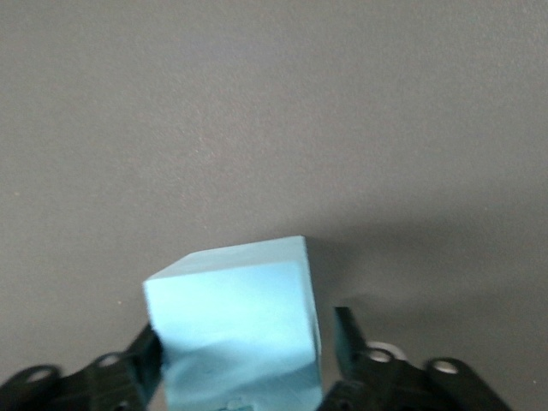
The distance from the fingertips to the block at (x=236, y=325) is 0.050 m.
